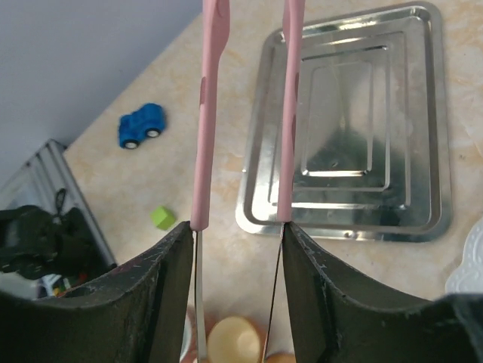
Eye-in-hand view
can u tell if the grey tray at (372, 188) is left or right of gripper
1: right
2: left
Answer: 1: right
I need the approach-axis distance from the fingertips to the grey tray at (372, 188).
1: 2.3 cm
2: 4.5 cm
3: 17.3 cm
4: 8.8 cm
Answer: 3: 17.3 cm
